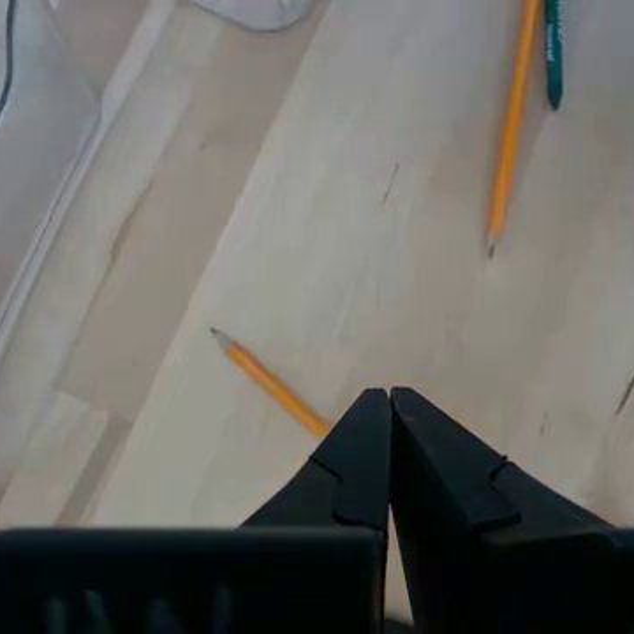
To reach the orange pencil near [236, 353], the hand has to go left.
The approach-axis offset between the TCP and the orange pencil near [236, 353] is 0.18 m.
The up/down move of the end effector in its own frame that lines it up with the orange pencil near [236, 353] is 0.06 m down.
